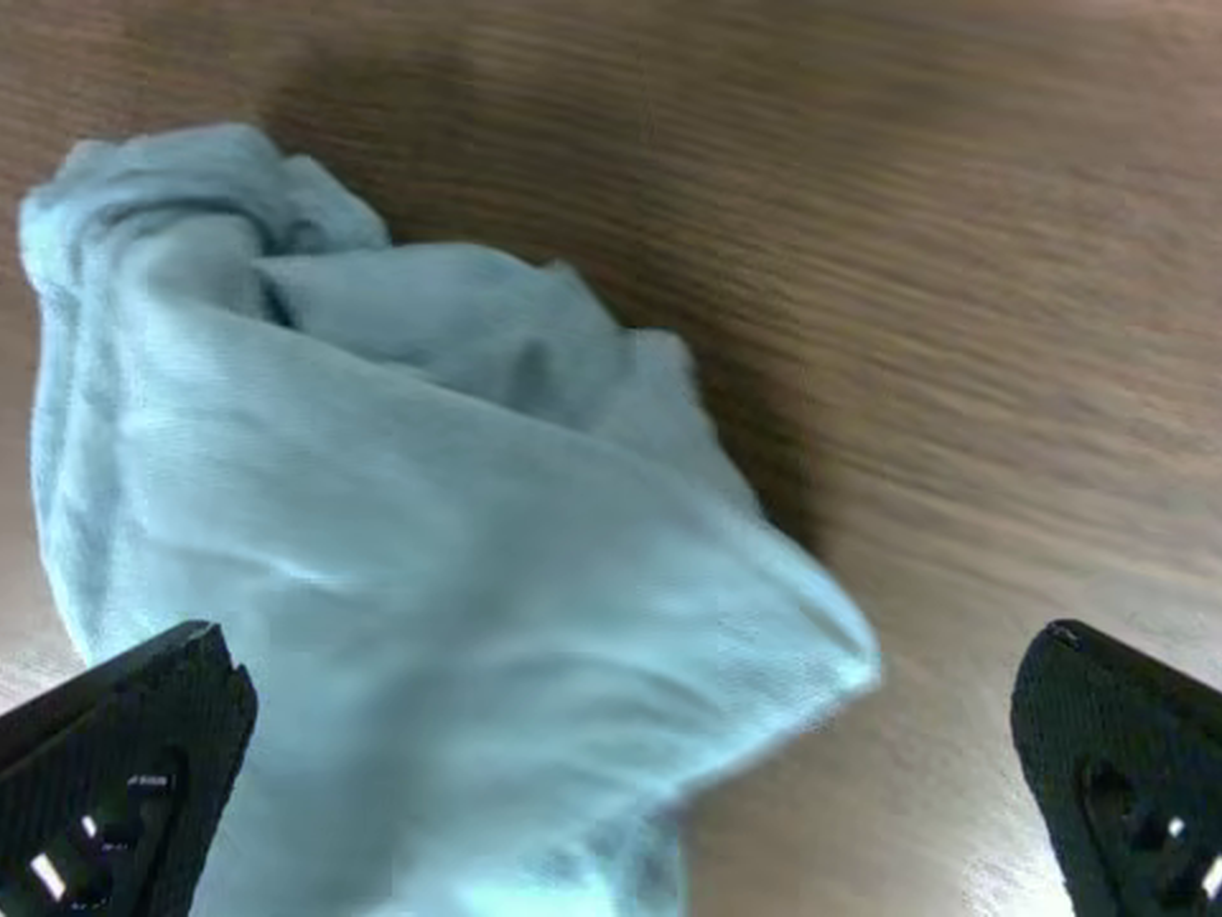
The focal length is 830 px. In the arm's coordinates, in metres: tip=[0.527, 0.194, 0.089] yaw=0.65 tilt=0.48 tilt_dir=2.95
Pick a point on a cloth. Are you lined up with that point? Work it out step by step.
Cloth: at (378, 462)
Where the gripper would land: (744, 616)
Offset right in the picture ≈ -0.065 m
Offset up in the picture ≈ 0.029 m
Picture right, in the arm's axes = (cos(yaw), sin(yaw)) = (cos(0.65), sin(0.65)) = (0.796, 0.605)
Picture up, in the arm's axes = (-sin(yaw), cos(yaw)) = (-0.605, 0.796)
Move = offset right · picture right + offset up · picture up = -0.065 · (0.796, 0.605) + 0.029 · (-0.605, 0.796) = (-0.069, -0.016) m
Goal = tip + move = (0.527, 0.194) + (-0.069, -0.016) = (0.458, 0.178) m
Distance to move = √((-0.069)² + (-0.016)²) = 0.071 m
Lined up (within 0.02 m)? 0.071 ≥ 0.02, so no
